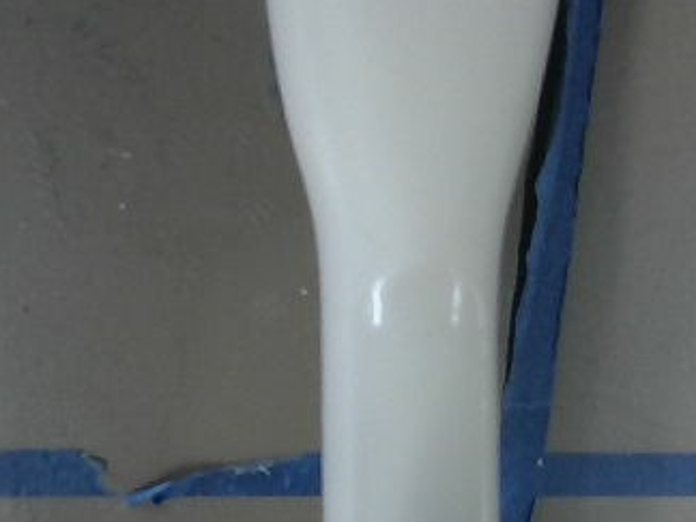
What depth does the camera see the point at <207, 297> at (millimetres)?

Roughly 185 millimetres

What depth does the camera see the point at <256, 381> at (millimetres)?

Roughly 190 millimetres

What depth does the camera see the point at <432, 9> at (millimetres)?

Roughly 136 millimetres

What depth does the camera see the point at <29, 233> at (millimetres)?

Roughly 178 millimetres

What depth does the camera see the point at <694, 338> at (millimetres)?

Roughly 200 millimetres

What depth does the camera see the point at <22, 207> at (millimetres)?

Roughly 177 millimetres

